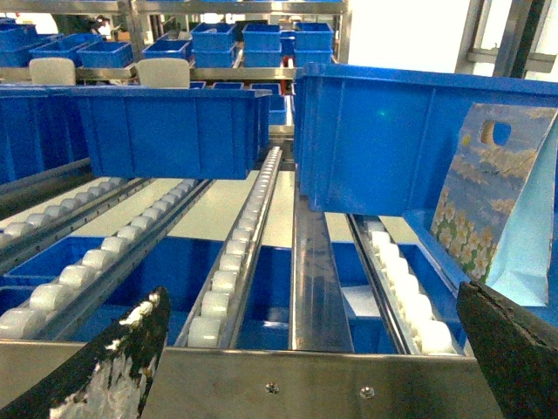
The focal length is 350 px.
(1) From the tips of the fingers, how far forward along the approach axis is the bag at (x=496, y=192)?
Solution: Approximately 17.6 centimetres.
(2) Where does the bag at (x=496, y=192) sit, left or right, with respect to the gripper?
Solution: Right.
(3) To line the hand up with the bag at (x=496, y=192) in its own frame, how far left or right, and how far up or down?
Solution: 15.8 centimetres to the right, 5.6 centimetres down.
